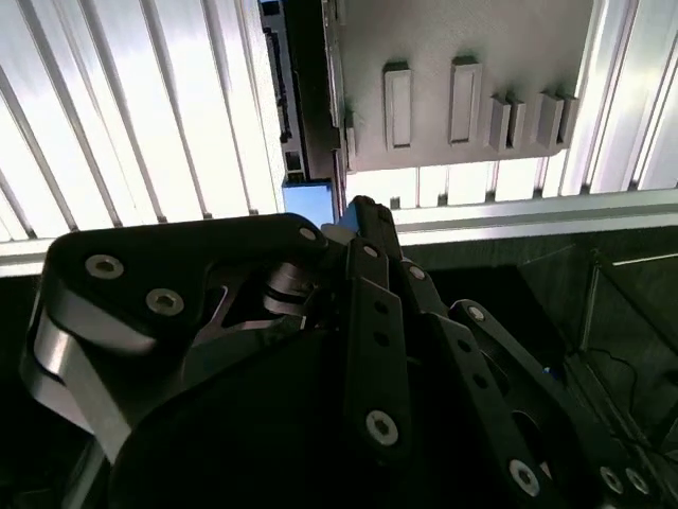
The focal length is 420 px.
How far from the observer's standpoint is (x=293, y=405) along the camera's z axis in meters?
0.070

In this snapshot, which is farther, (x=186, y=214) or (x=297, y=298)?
(x=186, y=214)

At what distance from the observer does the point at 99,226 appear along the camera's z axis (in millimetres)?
364

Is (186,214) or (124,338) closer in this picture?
(124,338)

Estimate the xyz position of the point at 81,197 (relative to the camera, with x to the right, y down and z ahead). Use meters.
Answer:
(-0.215, -0.046, 0.347)

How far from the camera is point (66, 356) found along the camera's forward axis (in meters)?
0.074

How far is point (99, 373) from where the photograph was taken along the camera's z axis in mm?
70

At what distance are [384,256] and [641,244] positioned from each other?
1532 millimetres

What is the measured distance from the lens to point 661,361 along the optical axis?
4.991 ft

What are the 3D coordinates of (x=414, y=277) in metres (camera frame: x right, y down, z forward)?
(0.023, 0.007, 0.125)

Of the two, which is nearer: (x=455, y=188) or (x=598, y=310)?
(x=455, y=188)

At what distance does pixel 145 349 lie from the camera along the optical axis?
0.070 m

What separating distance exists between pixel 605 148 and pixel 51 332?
0.375 metres

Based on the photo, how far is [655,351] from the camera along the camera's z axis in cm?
149.6

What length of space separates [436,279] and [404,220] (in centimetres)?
104.3

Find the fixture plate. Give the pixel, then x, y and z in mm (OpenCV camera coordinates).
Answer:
(466, 64), at (86, -126, 279)

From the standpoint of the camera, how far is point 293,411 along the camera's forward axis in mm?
69

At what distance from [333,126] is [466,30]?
0.560 ft
